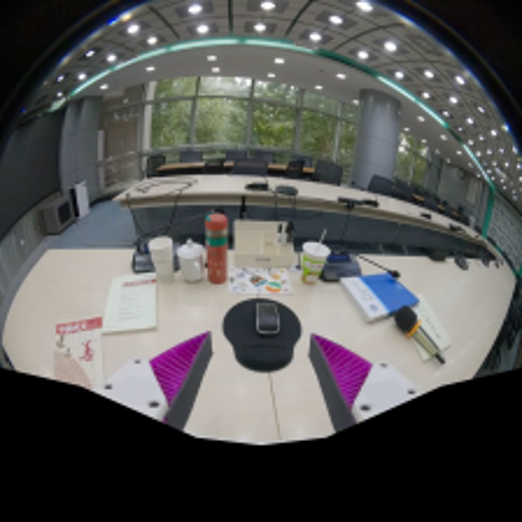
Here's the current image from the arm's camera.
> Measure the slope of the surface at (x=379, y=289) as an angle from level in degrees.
2°
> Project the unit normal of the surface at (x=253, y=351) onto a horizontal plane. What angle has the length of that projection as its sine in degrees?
8°
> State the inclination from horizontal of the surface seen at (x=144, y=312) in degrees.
1°
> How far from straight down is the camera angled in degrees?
57°
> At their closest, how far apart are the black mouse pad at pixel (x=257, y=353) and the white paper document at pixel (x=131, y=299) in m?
0.187m
